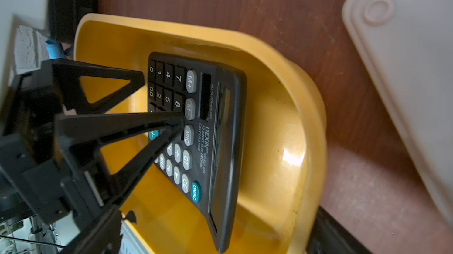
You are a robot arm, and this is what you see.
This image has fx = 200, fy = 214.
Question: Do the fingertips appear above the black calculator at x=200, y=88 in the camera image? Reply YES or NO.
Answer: NO

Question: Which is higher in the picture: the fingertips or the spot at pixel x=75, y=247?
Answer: the fingertips

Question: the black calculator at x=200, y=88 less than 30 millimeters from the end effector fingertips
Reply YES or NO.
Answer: NO

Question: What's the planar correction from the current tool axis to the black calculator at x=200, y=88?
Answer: 10 millimeters left, 31 millimeters up

